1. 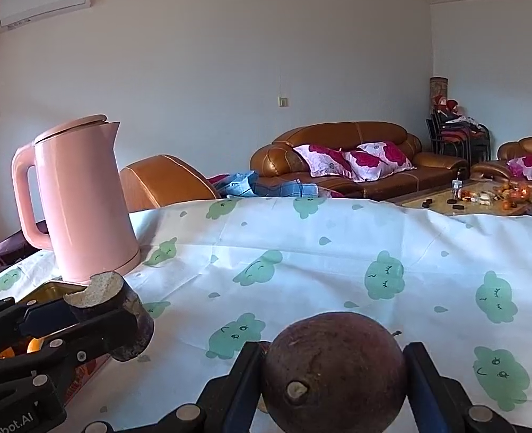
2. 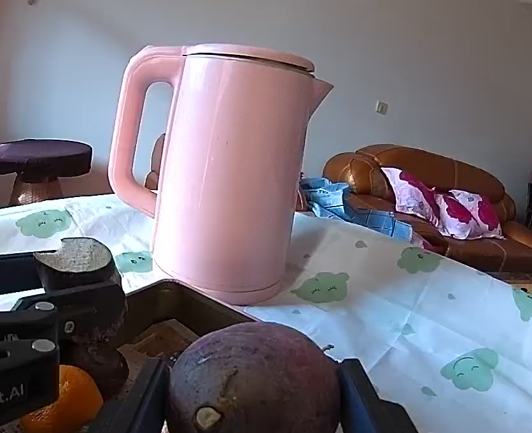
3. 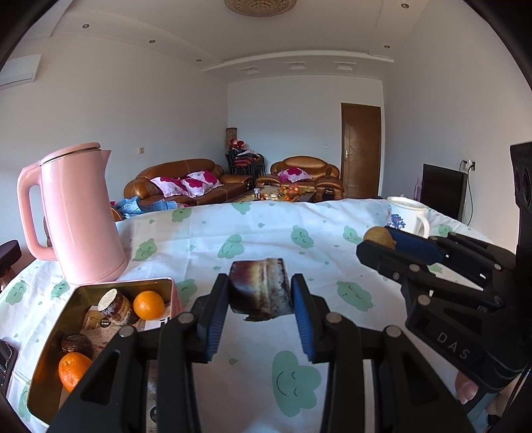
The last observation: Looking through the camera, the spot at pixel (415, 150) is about 221 cm away.
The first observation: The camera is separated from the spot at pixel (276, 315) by 29 cm.
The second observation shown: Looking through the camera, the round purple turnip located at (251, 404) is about 8 cm away.
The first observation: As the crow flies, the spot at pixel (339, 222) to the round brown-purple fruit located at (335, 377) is 31 cm.
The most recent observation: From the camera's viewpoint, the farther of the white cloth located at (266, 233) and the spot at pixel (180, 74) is the spot at pixel (180, 74).
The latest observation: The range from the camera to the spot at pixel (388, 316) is 20 cm.
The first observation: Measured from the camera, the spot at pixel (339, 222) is 39 cm away.
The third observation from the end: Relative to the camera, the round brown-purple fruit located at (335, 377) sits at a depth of 8 cm.
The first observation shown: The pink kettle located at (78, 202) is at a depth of 39 cm.
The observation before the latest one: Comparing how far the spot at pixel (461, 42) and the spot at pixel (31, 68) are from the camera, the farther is the spot at pixel (461, 42).
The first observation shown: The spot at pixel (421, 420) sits 7 cm from the camera.
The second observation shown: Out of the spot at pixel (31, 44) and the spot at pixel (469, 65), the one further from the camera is the spot at pixel (469, 65).
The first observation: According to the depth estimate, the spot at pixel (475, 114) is 348 cm from the camera.
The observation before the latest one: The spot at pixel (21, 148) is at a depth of 171 cm.
